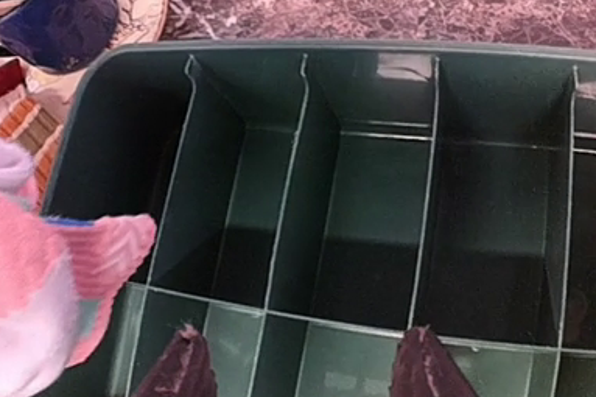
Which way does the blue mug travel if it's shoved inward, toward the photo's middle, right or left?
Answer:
right
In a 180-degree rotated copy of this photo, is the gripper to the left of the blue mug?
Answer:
yes
